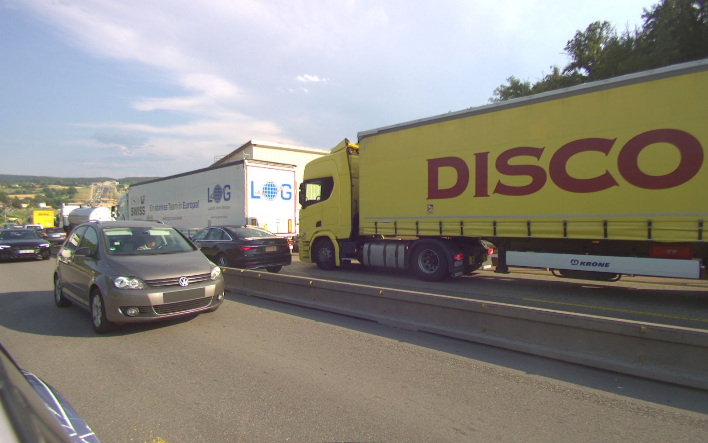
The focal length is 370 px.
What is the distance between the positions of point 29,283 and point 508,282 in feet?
41.1

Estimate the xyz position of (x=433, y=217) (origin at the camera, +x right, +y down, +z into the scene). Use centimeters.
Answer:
(209, -6, 901)

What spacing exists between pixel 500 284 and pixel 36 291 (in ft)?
35.7

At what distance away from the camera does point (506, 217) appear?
789 cm

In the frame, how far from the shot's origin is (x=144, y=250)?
6.21 meters

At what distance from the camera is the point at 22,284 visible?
32.7 feet

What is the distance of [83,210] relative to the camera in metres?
35.5

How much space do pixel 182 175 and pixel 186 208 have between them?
1750mm

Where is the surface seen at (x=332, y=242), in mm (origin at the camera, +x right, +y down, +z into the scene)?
(-491, 654, 11260)

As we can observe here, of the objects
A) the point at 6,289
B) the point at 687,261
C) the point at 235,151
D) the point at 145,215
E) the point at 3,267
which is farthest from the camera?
the point at 235,151

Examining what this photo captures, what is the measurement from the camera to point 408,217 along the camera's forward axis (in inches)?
373

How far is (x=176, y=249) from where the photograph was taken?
6.65 m

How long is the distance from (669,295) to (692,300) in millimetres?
782

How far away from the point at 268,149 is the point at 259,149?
0.98 m

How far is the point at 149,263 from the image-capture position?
225 inches

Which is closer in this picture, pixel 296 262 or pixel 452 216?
pixel 452 216

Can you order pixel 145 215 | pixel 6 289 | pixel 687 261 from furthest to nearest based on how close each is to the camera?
pixel 145 215 → pixel 6 289 → pixel 687 261

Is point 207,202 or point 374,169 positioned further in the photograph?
point 207,202

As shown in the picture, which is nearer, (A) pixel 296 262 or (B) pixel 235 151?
(A) pixel 296 262

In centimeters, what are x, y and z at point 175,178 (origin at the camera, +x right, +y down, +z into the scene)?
(-877, -205, 1868)

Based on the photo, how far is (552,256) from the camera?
31.3 feet

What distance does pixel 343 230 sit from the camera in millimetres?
11016

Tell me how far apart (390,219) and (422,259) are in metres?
1.33
